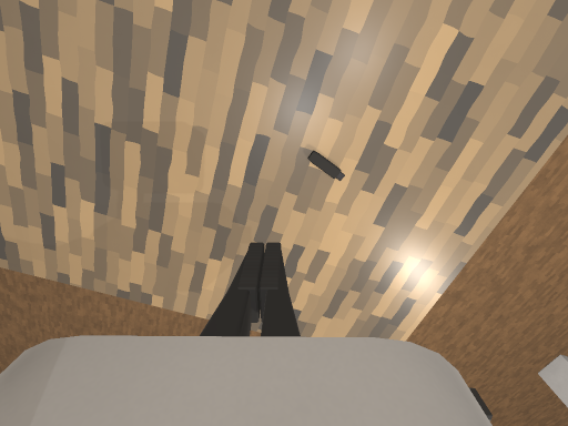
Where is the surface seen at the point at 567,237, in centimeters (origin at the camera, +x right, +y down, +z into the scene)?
(130.7, 11.5, 117.7)

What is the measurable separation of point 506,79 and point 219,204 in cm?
29.7

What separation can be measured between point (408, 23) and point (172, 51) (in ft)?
0.663

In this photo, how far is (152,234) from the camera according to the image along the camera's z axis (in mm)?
305

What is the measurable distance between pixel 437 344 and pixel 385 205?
1.648m

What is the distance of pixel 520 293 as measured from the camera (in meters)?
1.322

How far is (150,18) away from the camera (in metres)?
0.214

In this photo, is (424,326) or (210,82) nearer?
(210,82)

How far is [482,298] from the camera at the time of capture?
4.410 feet

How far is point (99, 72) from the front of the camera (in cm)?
23.2

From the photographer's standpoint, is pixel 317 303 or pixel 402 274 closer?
pixel 402 274

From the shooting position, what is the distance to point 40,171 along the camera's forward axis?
0.900 ft

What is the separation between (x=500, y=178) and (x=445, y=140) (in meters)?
0.077

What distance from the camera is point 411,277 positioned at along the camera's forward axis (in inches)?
12.69

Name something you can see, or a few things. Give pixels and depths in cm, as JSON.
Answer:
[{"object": "plug", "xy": [325, 165], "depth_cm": 25.6}]

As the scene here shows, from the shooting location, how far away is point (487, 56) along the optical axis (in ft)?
0.720

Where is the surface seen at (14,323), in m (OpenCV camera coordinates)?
(-1.596, 0.655, 1.514)
